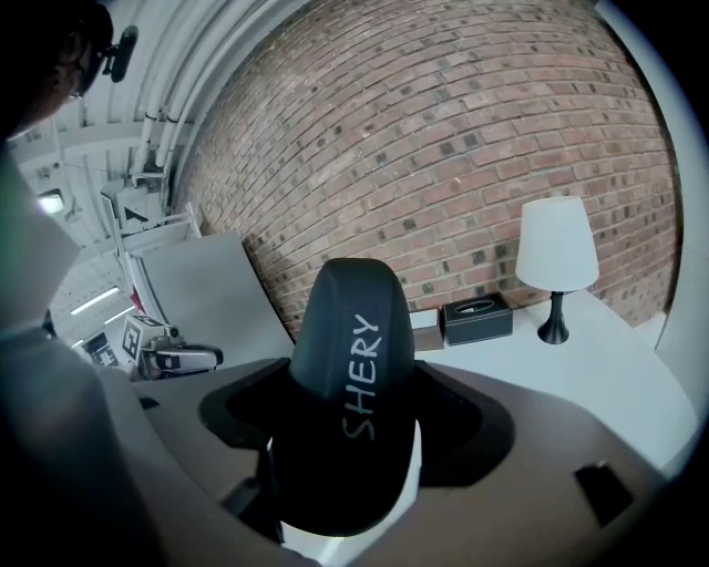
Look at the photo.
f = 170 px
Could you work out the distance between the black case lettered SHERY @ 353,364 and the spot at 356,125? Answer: 69.5 cm.
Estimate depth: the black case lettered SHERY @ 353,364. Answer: 8.5 cm.
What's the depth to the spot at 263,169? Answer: 67.2 cm.
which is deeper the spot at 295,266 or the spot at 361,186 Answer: The spot at 295,266.
